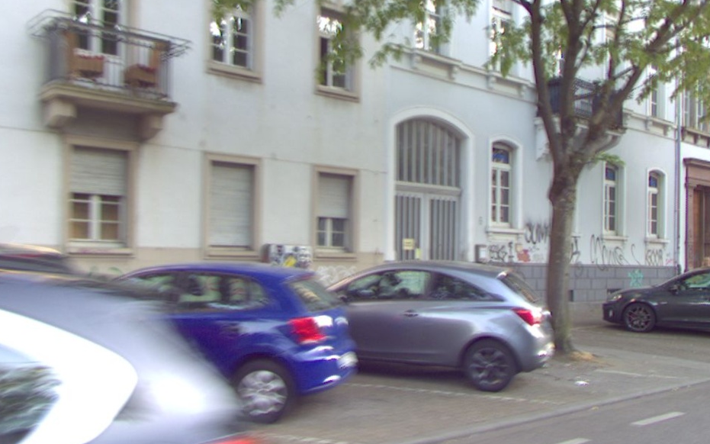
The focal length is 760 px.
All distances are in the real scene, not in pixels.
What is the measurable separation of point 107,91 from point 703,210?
72.7 ft

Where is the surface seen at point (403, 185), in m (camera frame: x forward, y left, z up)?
(16.66, -1.03, 0.76)

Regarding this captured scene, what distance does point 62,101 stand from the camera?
10846 millimetres

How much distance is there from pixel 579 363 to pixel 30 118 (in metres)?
8.84

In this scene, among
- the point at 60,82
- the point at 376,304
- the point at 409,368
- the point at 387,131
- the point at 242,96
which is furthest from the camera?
the point at 387,131

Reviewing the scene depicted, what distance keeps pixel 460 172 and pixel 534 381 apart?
904cm

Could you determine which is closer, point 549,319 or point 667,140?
point 549,319

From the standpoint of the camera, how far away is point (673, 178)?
2497 centimetres

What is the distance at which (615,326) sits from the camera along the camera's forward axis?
17.1 m

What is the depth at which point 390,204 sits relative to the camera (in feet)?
52.8

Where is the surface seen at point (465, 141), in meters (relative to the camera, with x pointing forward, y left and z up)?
(18.01, -2.56, 1.79)

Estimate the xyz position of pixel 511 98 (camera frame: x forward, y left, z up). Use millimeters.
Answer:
(19105, -3820, 2913)

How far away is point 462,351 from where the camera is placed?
9136 millimetres

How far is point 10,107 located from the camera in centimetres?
1077

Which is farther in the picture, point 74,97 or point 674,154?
point 674,154

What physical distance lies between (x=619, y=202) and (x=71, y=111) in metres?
17.0

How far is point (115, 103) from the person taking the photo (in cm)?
1125

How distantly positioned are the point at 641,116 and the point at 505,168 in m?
6.81

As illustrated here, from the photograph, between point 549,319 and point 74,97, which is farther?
point 74,97

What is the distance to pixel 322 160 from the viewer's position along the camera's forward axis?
14.8m

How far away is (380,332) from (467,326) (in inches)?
42.5

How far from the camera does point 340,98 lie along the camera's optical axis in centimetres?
1519

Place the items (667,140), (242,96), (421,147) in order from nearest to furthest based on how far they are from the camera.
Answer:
(242,96), (421,147), (667,140)
